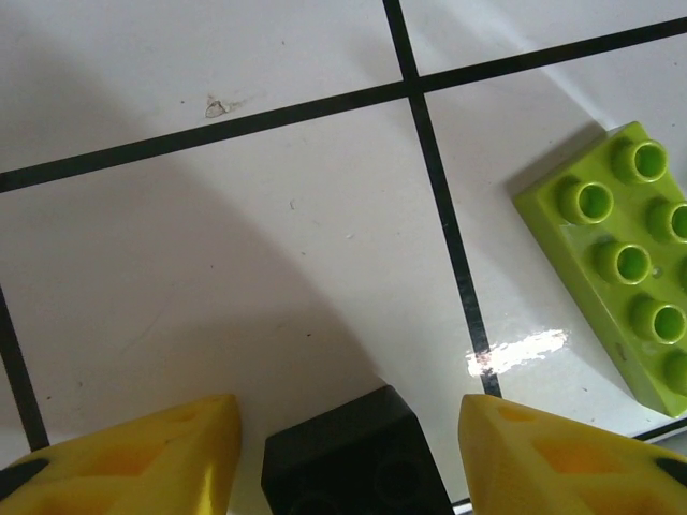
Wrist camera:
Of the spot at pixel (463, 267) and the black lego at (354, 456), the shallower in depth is the black lego at (354, 456).
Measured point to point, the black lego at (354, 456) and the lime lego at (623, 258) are 7.4 centimetres apart.
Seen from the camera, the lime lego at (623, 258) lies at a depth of 9.5 centimetres.
